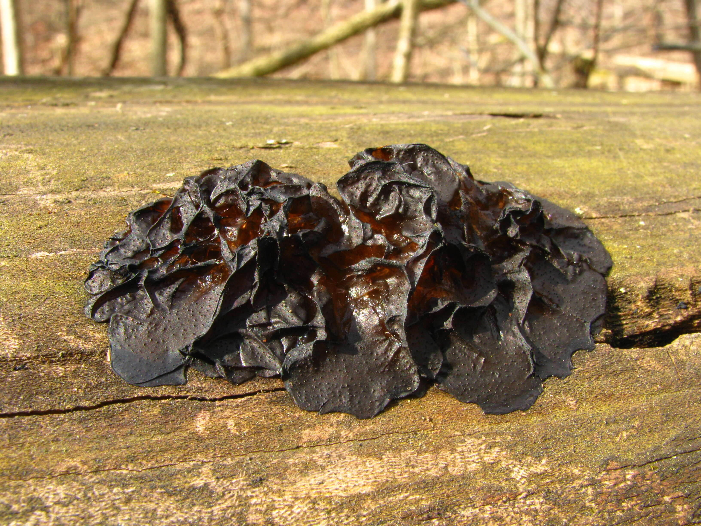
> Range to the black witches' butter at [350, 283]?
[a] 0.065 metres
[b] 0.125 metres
[b]
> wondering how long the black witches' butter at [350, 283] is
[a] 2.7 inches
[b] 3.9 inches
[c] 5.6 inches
[b]
